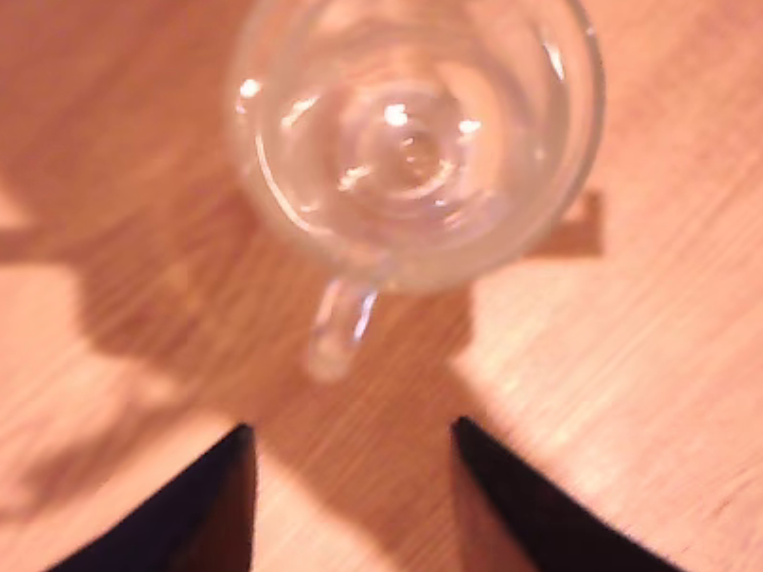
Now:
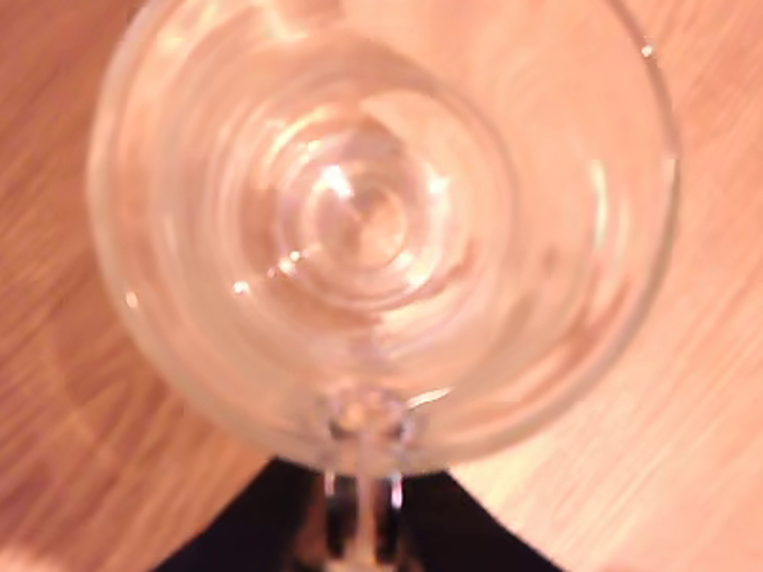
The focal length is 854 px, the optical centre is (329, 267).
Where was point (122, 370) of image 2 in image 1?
[210, 237]
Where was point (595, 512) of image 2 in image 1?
[585, 376]
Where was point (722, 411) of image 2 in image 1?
[703, 301]
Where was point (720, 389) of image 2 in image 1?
[702, 282]
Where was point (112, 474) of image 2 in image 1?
[201, 314]
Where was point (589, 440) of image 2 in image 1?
[584, 317]
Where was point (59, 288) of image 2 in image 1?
[169, 170]
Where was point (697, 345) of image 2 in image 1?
[684, 244]
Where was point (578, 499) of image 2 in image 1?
[571, 364]
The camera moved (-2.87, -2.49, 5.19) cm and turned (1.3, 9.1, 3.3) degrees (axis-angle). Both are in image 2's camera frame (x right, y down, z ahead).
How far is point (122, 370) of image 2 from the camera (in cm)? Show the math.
Same point in image 1: (210, 237)
Lens distortion: small
Corrected for the turn = (210, 237) rotated by (-1.3, -9.1, -3.3) degrees = (66, 267)
Disparity in y = 267 - 370 = -103 px
Pixels from centre = 267 - 267 = 0 px
Depth = (focal length · move down - pixels from centre · move ahead) / disparity = (854 · (-2.49) - 0 · 5.19) / (-103) = (-2126.46 - 0) / (-103) = -2126.46 / (-103) = 20.6 cm
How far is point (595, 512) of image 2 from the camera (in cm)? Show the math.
Same point in image 1: (585, 376)
Lens distortion: small
Corrected for the turn = (585, 376) rotated by (-1.3, -9.1, -3.3) degrees = (449, 381)
Disparity in x = 449 - 595 = -146 px
Pixels from centre = 449 - 329 = 120 px
Depth = (focal length · move right - pixels from centre · move ahead) / disparity = (854 · (-2.87) - 120 · 5.19) / (-146) = (-2450.98 - 622.8) / (-146) = -3073.78 / (-146) = 21.1 cm
